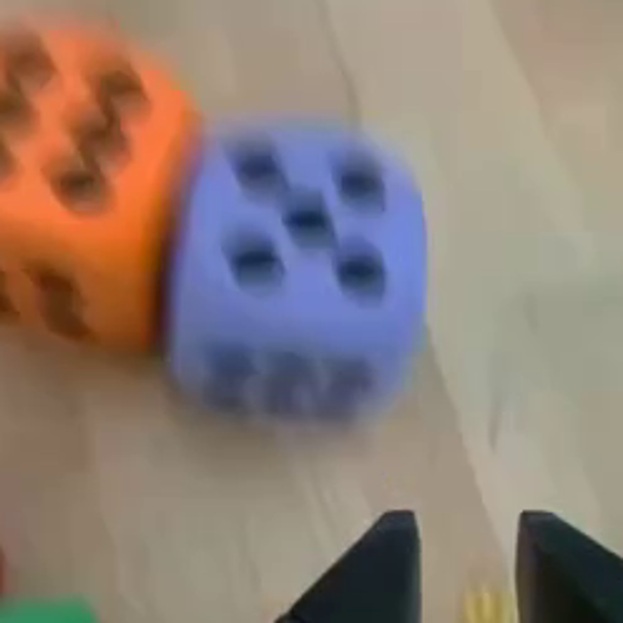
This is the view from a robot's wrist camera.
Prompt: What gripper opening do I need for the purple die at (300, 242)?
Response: approximately 7.9 centimetres

